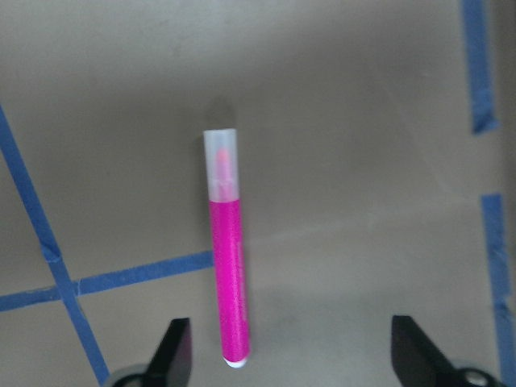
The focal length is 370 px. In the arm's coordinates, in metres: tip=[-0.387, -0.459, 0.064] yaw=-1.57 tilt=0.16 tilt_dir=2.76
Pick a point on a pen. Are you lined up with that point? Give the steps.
Pen: pixel (226, 267)
Spot straight below the gripper: (287, 261)
Offset right in the image ≈ -0.036 m
Offset up in the image ≈ -0.001 m
Image right, in the arm's axes = (cos(yaw), sin(yaw)) = (cos(-1.57), sin(-1.57)) = (0.001, -1.000)
Image up, in the arm's axes = (-sin(yaw), cos(yaw)) = (1.000, 0.001)
Move = offset right × image right + offset up × image up = -0.036 × (0.001, -1.000) + (-0.001) × (1.000, 0.001) = (-0.001, 0.036) m
Goal = tip + move = (-0.387, -0.459) + (-0.001, 0.036) = (-0.388, -0.423) m
Length of the move = √((-0.001)² + 0.036²) = 0.036 m
Lined up (within 0.02 m)? 0.036 ≥ 0.02, so no
